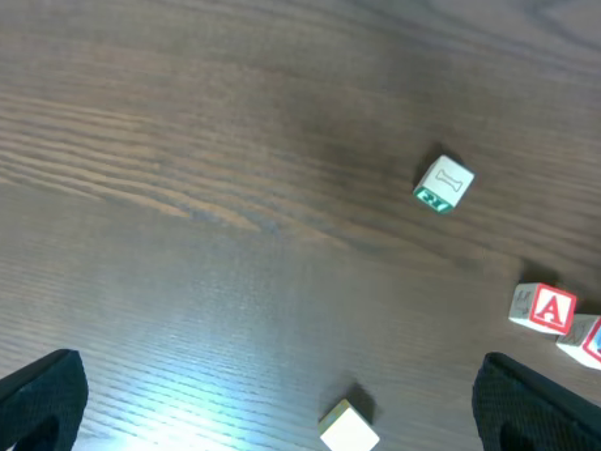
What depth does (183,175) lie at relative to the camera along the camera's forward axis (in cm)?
35.5

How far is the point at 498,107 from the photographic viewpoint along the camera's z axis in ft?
1.23

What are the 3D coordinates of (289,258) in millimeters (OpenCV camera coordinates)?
(-10, 27, 347)

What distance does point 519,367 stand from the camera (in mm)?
86

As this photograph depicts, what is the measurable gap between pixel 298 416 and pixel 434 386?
10.8cm

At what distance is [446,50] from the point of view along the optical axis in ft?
1.26

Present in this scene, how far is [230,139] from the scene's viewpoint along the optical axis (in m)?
0.36

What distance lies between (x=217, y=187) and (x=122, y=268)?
0.10 m

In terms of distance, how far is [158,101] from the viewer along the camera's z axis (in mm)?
366

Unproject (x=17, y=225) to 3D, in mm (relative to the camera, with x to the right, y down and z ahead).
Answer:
(-239, 0, 343)

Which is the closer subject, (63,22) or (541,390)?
(541,390)

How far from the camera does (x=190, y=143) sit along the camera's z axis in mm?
361

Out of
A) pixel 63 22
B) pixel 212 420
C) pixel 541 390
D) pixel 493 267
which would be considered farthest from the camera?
pixel 63 22

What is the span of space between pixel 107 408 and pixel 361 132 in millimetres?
304

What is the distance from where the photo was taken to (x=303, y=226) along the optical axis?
352 millimetres

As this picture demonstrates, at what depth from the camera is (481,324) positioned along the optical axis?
34.4 cm

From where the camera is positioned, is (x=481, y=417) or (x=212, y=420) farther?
(x=212, y=420)

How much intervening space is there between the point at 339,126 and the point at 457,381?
8.93 inches

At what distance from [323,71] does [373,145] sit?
0.265 feet

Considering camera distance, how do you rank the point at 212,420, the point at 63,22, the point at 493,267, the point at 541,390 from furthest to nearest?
the point at 63,22 → the point at 493,267 → the point at 212,420 → the point at 541,390

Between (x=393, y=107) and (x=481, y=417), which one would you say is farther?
(x=393, y=107)

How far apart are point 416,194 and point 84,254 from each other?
0.28 meters

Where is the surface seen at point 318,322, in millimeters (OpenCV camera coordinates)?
(13, 77, 340)
